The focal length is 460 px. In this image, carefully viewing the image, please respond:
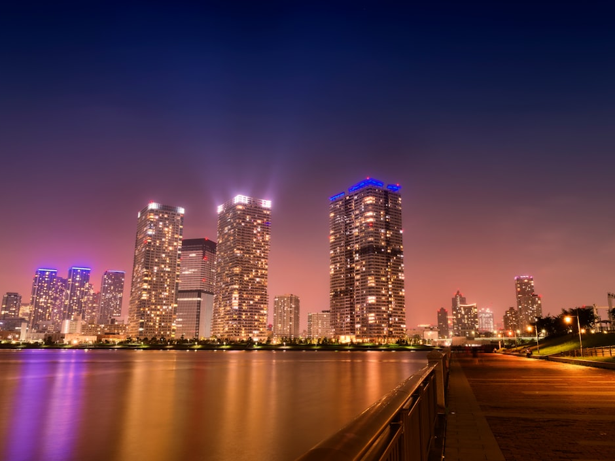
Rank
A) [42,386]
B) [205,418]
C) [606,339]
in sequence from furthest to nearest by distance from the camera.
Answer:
[606,339] > [42,386] > [205,418]

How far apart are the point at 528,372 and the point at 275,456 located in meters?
23.2

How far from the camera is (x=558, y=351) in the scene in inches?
2616

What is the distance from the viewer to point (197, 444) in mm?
21191

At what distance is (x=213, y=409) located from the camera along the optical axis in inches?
1245

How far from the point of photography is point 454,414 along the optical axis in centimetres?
1374

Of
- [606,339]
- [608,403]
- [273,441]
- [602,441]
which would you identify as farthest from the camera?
[606,339]

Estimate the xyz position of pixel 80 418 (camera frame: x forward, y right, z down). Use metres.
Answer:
(29.91, -14.63, 12.17)

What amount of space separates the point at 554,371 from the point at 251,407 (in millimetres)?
22830

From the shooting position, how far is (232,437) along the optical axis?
22646 millimetres

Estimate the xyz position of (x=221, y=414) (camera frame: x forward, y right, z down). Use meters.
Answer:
(29.74, -5.55, 11.93)

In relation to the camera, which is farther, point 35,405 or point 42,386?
point 42,386

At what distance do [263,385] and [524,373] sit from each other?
88.1 feet

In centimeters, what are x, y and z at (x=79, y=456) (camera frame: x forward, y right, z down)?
(2047, -1004, 997)

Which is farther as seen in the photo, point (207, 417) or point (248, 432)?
point (207, 417)

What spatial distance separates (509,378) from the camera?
28252 mm

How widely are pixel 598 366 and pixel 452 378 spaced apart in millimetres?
20118

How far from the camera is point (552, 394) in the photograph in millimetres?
19091

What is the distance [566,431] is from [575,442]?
4.19 feet

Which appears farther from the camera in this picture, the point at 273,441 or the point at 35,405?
the point at 35,405

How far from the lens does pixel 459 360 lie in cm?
5996

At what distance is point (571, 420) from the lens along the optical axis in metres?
12.7

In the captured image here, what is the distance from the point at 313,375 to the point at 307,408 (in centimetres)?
3171
